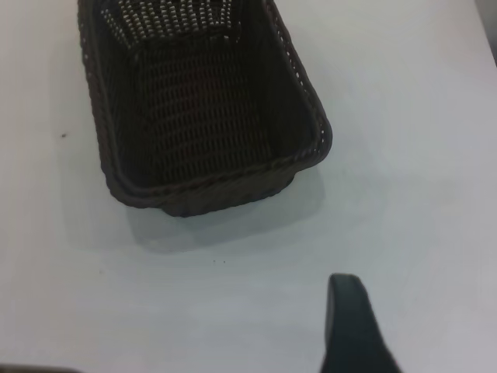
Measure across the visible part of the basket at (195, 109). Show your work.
Real span: about 19.3 cm
Opposite edges: (93, 115), (308, 77)
Span in pixels = sqrt((308 - 93)^2 + (115 - 77)^2) = 218 px
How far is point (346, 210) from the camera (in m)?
0.476
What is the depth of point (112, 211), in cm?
47.2
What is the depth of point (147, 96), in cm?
53.9
